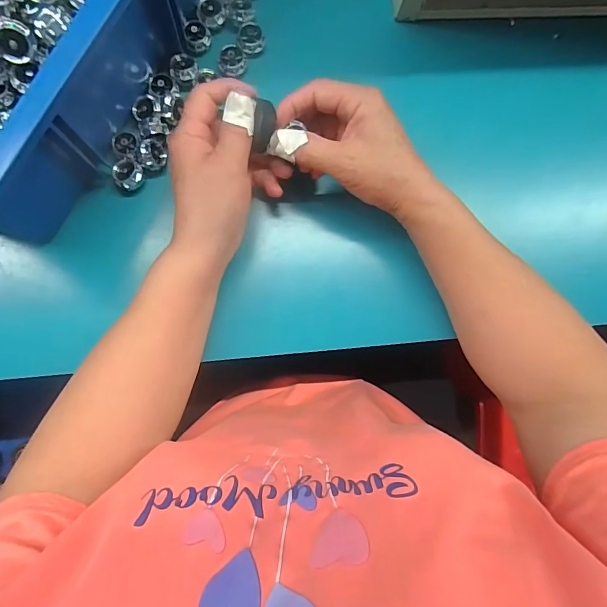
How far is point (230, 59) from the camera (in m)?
0.353
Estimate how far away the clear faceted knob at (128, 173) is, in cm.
34.1
